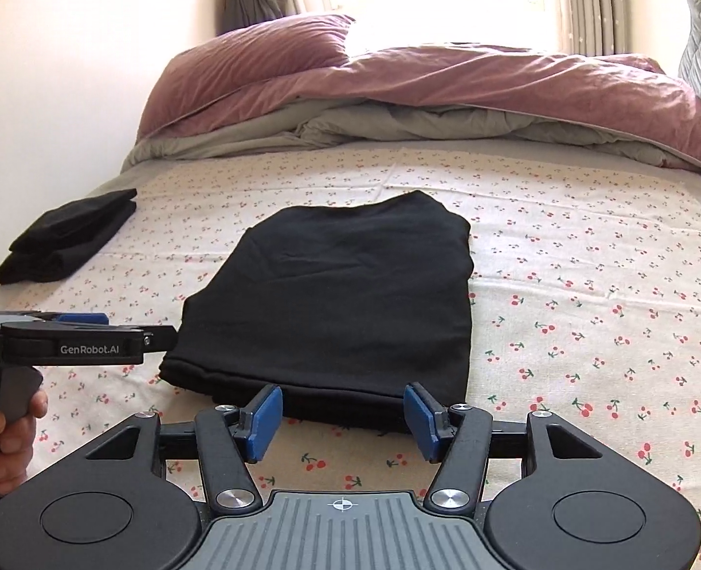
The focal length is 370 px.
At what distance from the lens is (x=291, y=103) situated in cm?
80.2

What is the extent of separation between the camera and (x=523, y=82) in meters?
0.64

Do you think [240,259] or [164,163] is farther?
[164,163]

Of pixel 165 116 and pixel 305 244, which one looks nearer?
pixel 305 244

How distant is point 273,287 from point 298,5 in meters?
2.49

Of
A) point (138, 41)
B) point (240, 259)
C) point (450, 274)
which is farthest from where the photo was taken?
point (138, 41)

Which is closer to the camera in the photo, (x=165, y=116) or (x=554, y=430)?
(x=554, y=430)

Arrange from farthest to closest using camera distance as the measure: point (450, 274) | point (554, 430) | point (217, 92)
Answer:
point (217, 92), point (450, 274), point (554, 430)

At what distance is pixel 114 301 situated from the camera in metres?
0.42

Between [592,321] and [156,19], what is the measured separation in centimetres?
234.6

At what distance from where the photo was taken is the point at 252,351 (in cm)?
27.5

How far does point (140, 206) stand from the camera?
2.281 feet

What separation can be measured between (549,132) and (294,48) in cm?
62.9

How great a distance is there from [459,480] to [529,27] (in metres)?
2.70

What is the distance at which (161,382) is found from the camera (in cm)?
30.1

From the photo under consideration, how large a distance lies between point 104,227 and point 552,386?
0.76 metres

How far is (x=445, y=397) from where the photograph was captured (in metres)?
0.22

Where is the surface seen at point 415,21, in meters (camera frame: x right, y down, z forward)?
(0.444, -1.810, 2.026)

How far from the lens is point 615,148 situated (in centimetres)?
61.9

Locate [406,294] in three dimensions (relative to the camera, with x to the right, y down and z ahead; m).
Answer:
(0.047, 0.008, 0.306)

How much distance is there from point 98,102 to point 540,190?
1895mm

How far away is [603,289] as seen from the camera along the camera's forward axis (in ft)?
1.03

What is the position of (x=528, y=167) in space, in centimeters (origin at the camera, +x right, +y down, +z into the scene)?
(31.5, -21.3, 57.7)
